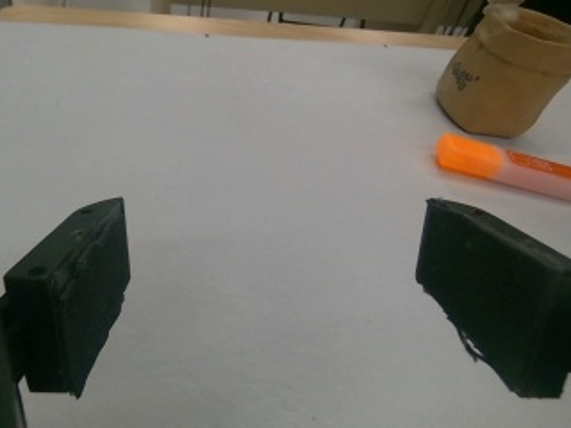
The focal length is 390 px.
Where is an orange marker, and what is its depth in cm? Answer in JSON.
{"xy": [518, 168], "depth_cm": 25.7}
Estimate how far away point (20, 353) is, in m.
0.066
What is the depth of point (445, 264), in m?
0.089
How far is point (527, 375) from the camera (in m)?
0.069
